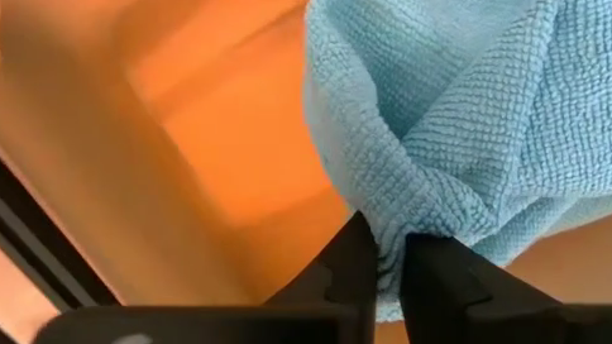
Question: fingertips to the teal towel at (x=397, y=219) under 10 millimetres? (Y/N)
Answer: N

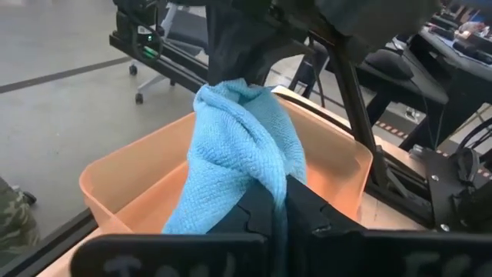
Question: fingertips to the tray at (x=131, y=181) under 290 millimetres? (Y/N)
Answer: Y

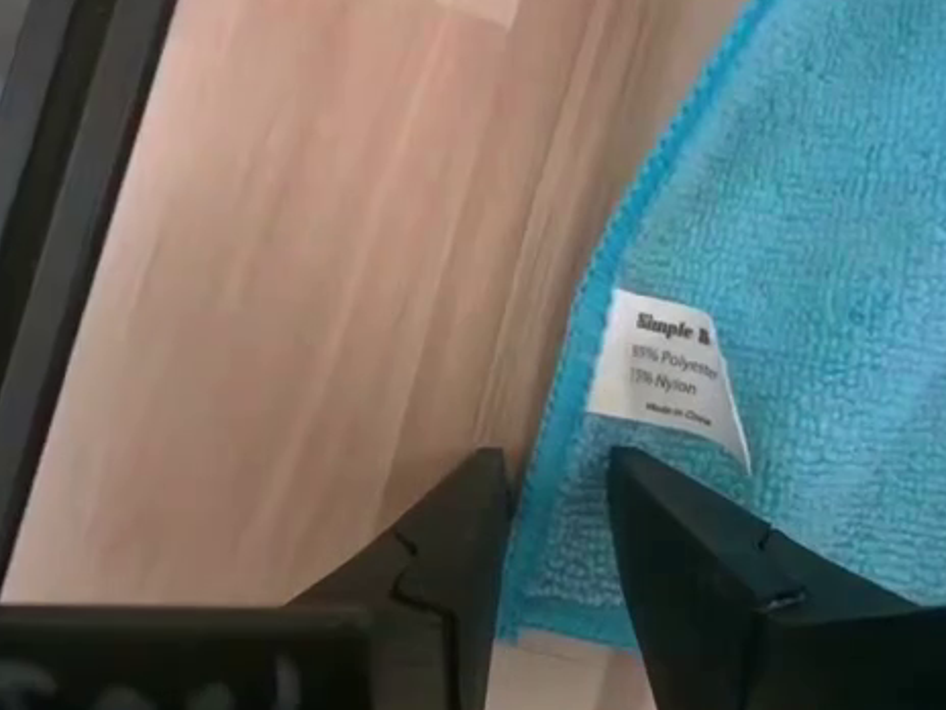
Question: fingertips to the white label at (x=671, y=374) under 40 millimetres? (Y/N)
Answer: Y

